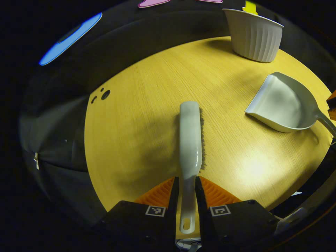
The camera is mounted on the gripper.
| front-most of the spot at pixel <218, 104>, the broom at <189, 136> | The broom at <189, 136> |
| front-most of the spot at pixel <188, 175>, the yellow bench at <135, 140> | The spot at pixel <188, 175> |
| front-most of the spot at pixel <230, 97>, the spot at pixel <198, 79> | The spot at pixel <230, 97> |
